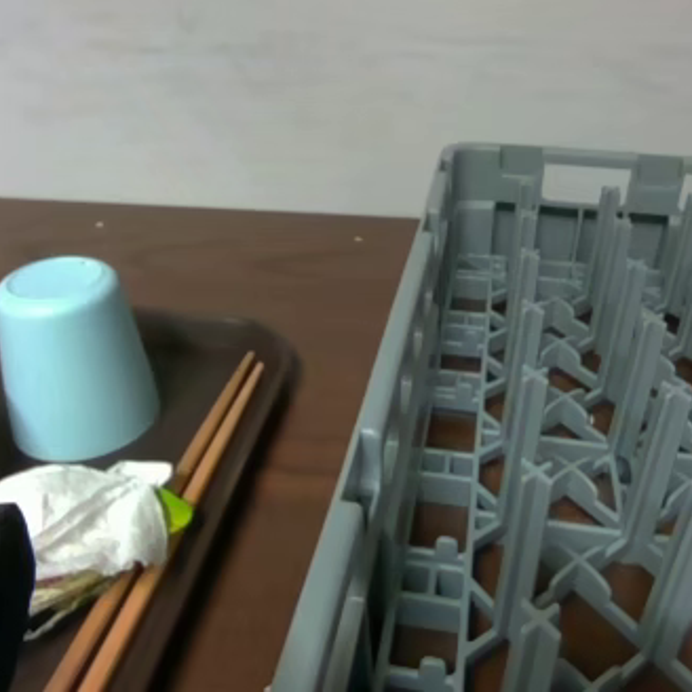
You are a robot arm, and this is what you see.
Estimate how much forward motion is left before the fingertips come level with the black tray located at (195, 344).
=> Something like 30.8 centimeters.
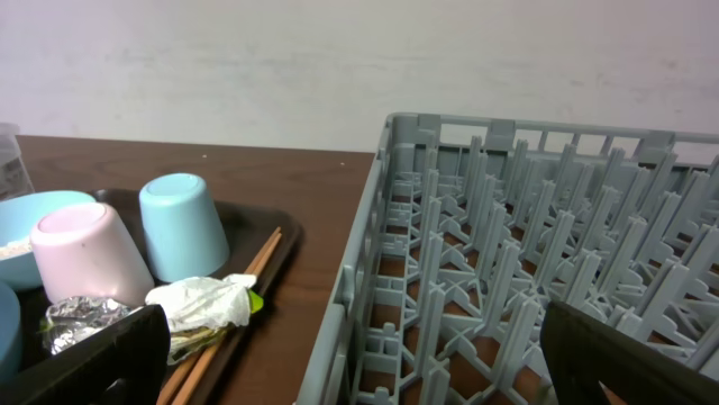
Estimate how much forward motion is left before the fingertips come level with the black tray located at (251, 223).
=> Something like 30.1 centimeters.
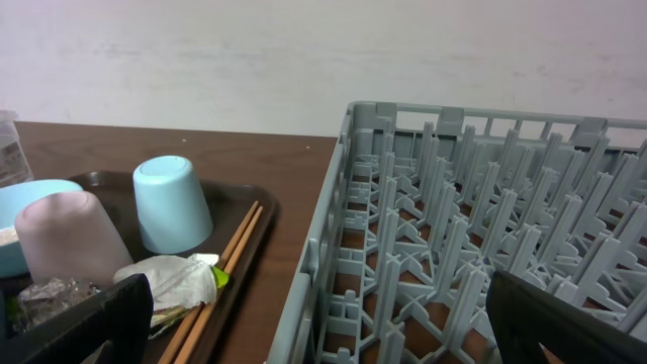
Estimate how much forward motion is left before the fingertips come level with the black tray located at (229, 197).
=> Something like 30.9 centimeters.
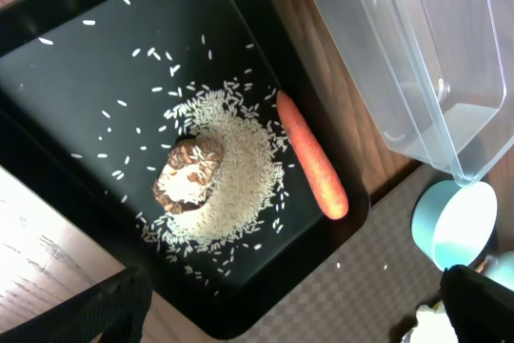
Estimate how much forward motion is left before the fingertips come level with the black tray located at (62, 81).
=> Something like 13.2 centimeters.
